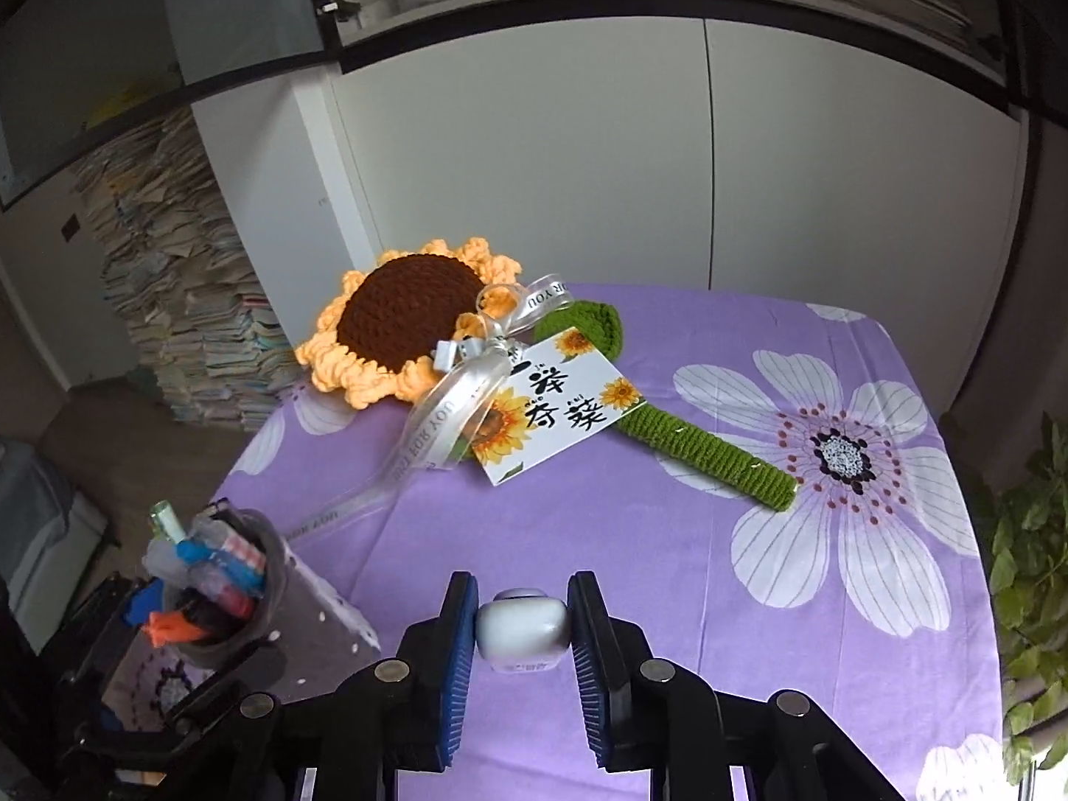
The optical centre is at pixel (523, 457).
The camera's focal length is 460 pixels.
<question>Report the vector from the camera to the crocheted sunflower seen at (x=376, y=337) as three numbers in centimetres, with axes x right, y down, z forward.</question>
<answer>(-11.4, -10.2, 33.5)</answer>
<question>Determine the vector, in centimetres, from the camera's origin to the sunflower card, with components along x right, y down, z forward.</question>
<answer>(2.8, -4.8, 29.3)</answer>
